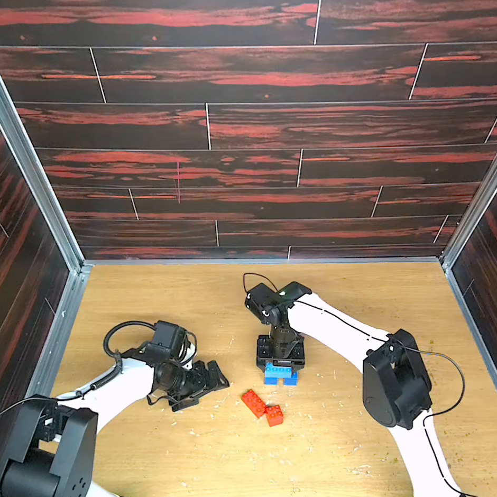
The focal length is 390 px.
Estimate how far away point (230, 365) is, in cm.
99.5
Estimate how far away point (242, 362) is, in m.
1.001
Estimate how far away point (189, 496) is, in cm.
80.8
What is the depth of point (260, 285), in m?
0.822
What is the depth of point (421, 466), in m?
0.616
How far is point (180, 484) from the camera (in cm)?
82.4
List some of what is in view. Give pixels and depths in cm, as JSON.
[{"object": "red 2x2 brick", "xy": [275, 415], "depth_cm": 87.4}, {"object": "red 2x4 brick", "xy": [256, 405], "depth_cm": 91.0}]
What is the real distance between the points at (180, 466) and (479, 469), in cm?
64.7
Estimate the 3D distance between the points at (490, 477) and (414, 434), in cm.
39.4
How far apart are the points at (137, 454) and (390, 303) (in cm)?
78.5
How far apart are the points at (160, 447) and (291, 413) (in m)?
0.310
